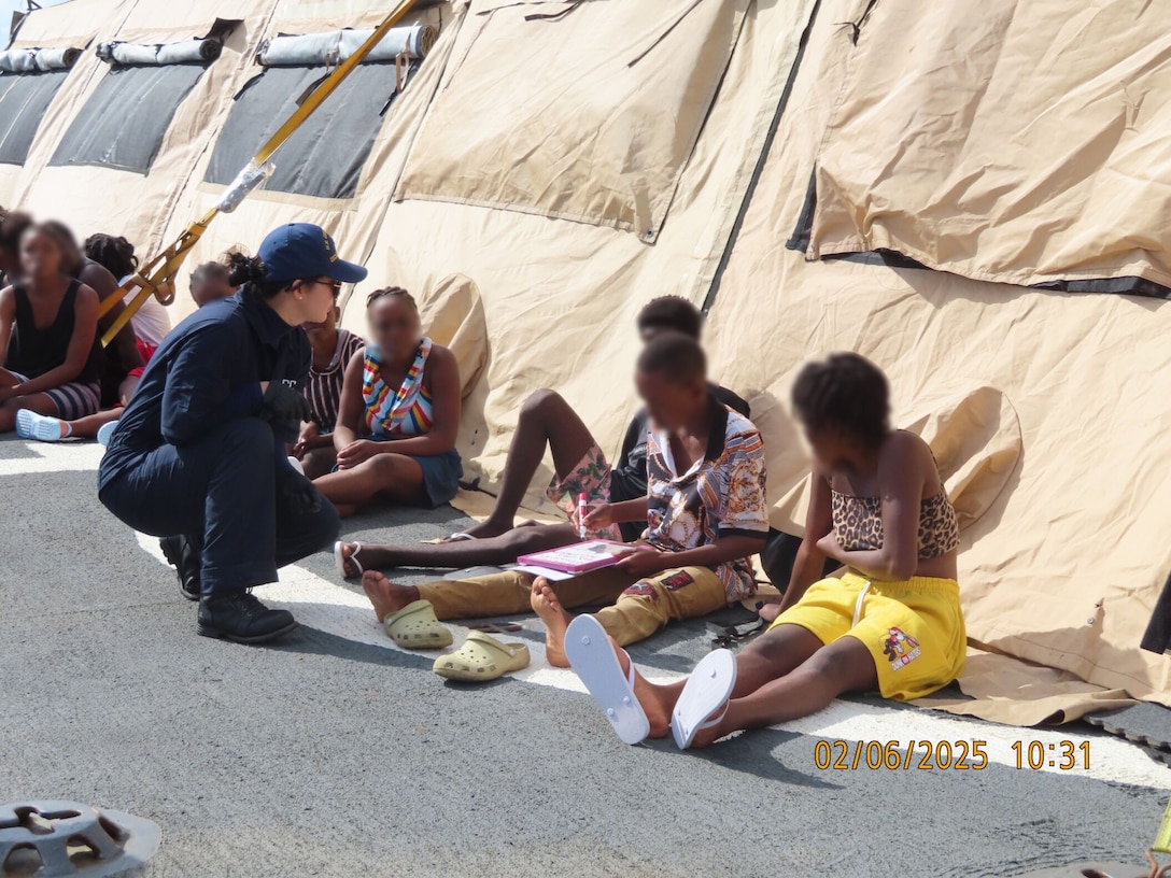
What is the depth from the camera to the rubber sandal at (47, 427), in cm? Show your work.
Edge pixels: (15, 419), (69, 434)
Physical span parallel to the image plane ≈ 26.7 cm
Apparent span = √((69 - 15)² + (434 - 419)²) = 56 px
Focal length ≈ 1320 px
Depth = focal length × physical span / apparent span = 1320 × 26.7 / 56 = 629.4 cm
